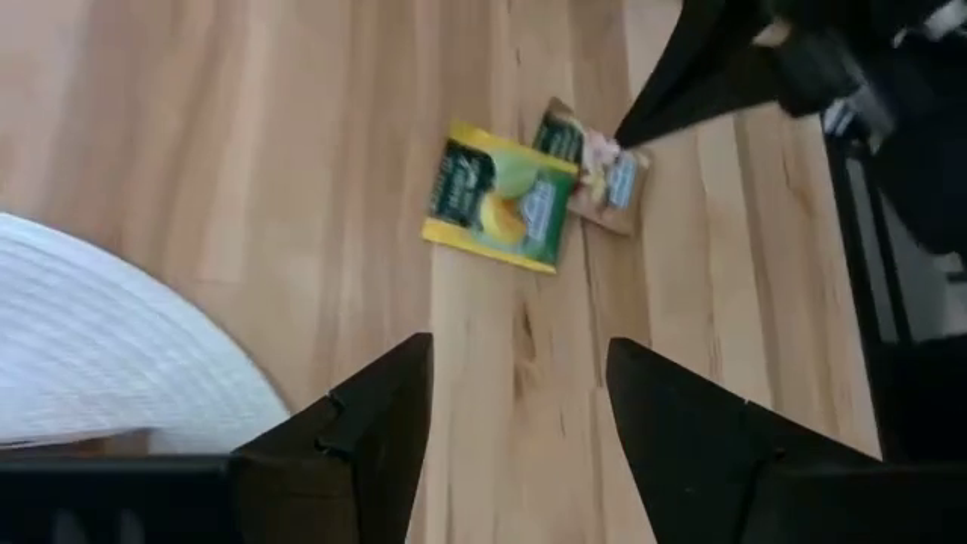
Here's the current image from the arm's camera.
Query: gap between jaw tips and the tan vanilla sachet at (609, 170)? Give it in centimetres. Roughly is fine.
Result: 22
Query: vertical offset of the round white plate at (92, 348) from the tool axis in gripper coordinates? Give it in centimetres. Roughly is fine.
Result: down by 4
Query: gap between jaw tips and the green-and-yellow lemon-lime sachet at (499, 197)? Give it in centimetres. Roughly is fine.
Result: 17
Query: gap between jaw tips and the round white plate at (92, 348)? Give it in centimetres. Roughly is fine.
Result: 19
